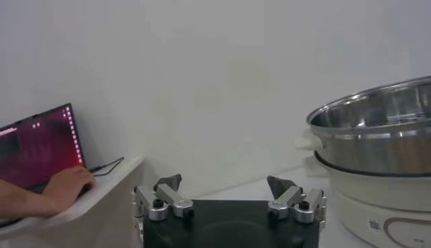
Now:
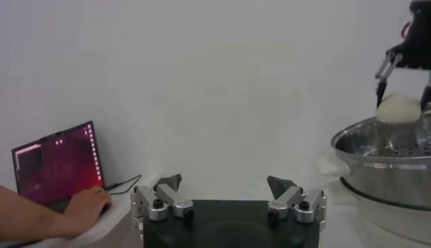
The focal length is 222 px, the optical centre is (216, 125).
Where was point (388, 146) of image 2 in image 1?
[360, 123]
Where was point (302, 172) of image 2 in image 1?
[282, 152]
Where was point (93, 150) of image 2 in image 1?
[73, 133]
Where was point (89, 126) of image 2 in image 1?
[67, 108]
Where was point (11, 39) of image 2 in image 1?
out of view
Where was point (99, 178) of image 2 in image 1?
[80, 161]
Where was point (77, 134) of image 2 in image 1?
[55, 117]
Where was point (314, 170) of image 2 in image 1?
[294, 150]
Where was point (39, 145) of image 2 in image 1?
[15, 129]
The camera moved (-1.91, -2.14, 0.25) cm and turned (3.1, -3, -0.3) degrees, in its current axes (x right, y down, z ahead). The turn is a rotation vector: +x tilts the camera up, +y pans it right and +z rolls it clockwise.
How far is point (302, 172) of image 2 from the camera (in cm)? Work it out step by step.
Same point in image 1: (282, 152)
Lens distortion: small
Corrected for the turn = (282, 152) rotated by (-3.1, 3, 0.3) degrees = (295, 165)
Shift in x = 295 - 302 = -7 px, too small to triangulate
Depth by eye ~ 71.4 cm
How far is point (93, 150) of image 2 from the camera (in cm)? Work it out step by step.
Same point in image 1: (73, 133)
Lens distortion: small
Corrected for the turn = (73, 133) rotated by (-3.1, 3, 0.3) degrees = (88, 144)
Shift in y = 144 - 150 = -6 px, too small to triangulate
Depth by eye ~ 75.7 cm
